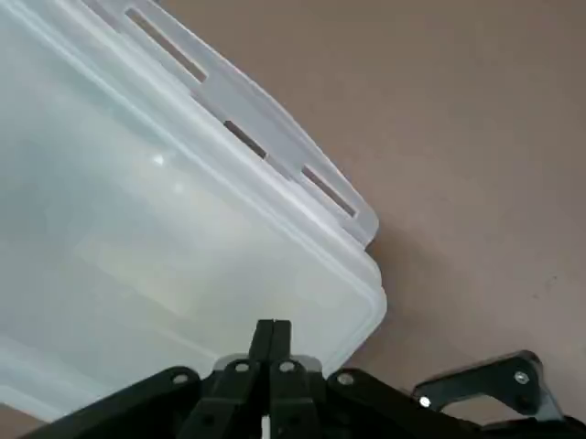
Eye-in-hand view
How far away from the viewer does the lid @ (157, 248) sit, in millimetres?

It's about 268 millimetres away.

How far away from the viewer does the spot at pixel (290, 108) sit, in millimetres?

It's about 267 millimetres away.

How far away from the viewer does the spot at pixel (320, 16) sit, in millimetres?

It's about 253 millimetres away.

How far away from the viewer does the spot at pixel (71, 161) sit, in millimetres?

It's about 228 millimetres away.

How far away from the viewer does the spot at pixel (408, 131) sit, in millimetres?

It's about 290 millimetres away.

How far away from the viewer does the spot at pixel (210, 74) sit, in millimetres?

It's about 152 millimetres away.

